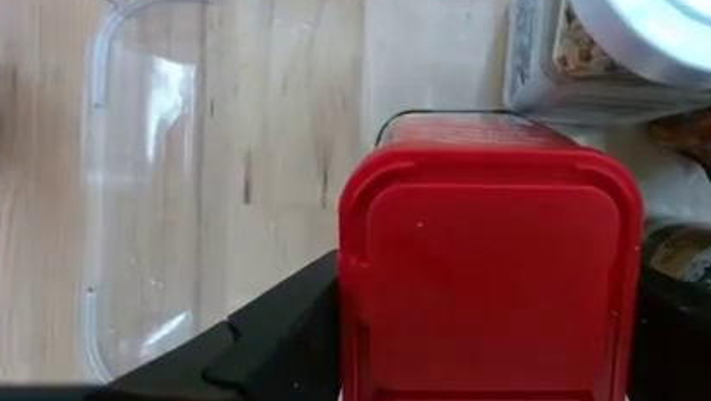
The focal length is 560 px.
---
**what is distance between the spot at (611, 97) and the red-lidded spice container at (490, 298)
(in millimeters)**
58 millimeters

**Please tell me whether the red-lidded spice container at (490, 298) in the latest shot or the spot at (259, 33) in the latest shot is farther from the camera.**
the spot at (259, 33) in the latest shot

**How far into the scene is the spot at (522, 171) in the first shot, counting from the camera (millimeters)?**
79 millimeters

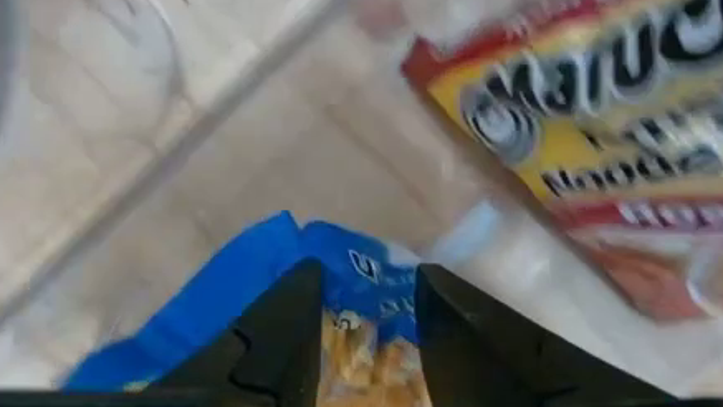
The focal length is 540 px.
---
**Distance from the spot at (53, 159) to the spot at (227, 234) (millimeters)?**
61 millimeters

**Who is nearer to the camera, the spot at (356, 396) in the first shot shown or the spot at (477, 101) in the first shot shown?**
the spot at (356, 396) in the first shot shown

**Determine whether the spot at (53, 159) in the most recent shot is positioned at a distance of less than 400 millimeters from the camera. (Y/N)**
Y

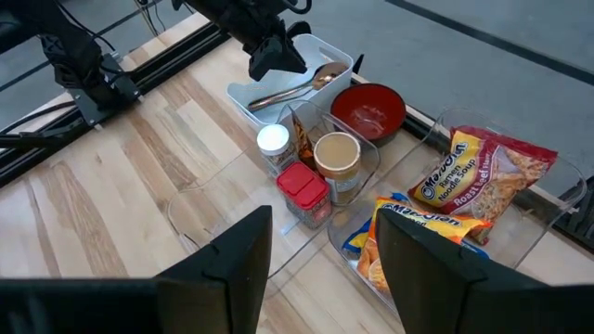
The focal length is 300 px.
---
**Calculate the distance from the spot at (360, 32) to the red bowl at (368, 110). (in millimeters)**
1752 millimeters

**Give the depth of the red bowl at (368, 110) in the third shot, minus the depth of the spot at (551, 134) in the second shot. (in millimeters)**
384 millimeters

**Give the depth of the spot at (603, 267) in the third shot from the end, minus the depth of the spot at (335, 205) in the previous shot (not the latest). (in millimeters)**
-93 millimeters

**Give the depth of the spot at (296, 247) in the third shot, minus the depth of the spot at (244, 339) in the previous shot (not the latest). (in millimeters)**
374 millimeters

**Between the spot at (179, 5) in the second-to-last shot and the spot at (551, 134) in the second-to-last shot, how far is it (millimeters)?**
115 millimeters

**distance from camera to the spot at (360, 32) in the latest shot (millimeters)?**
2024 millimeters

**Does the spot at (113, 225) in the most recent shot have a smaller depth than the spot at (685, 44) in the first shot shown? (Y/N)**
N

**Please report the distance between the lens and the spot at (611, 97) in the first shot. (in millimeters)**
113 millimeters

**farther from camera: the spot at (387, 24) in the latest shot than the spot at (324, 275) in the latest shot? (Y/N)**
Y

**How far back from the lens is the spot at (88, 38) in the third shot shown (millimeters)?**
558 millimeters

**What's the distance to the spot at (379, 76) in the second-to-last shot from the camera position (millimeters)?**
166 millimeters

